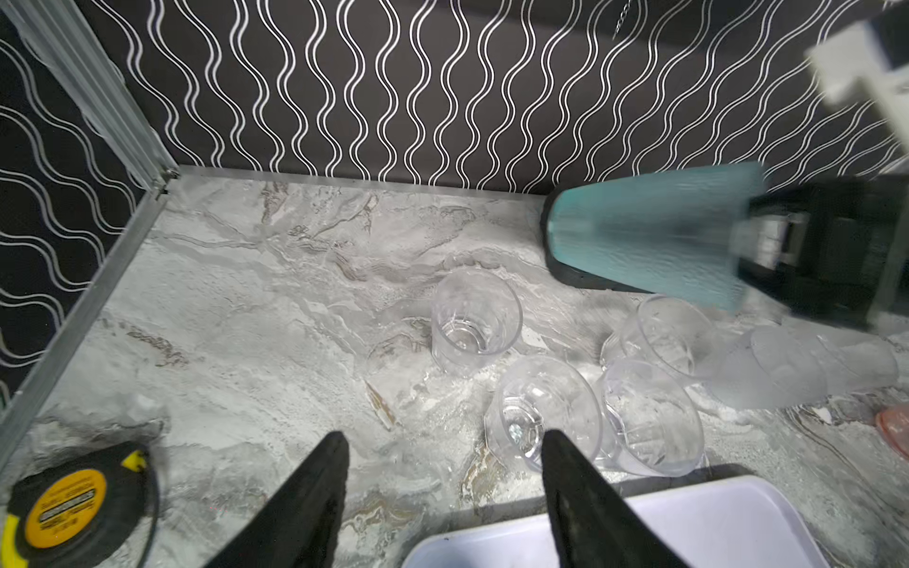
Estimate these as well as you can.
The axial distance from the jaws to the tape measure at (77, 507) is 6.2 cm.
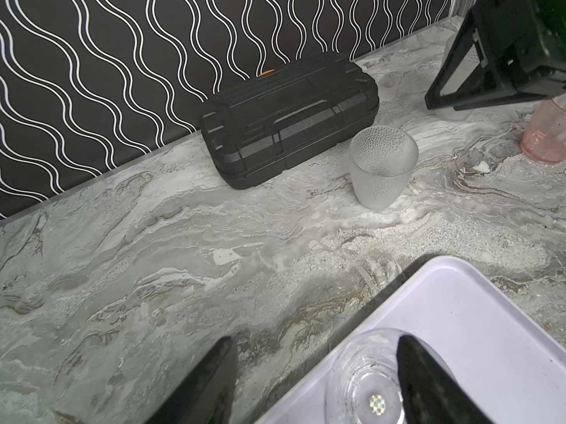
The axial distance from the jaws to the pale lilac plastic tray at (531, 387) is 6.9 cm.
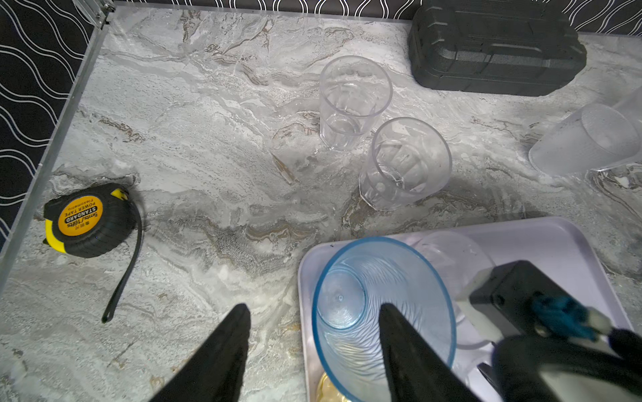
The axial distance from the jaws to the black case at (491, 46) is 31.5 cm.
